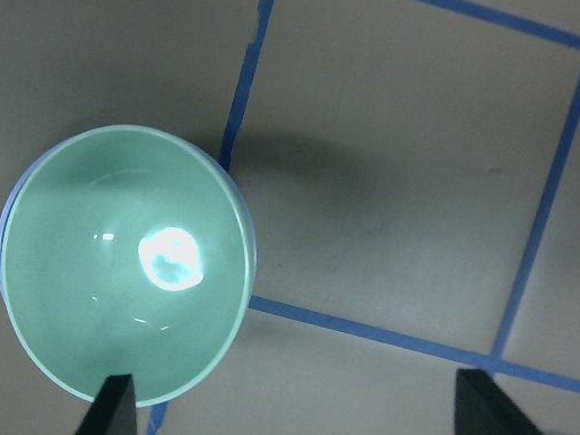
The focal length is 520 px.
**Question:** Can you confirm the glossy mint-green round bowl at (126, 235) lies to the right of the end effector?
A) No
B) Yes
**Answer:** A) No

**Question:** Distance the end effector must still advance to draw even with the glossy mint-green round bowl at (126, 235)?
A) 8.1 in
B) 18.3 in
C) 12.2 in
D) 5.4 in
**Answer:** A) 8.1 in

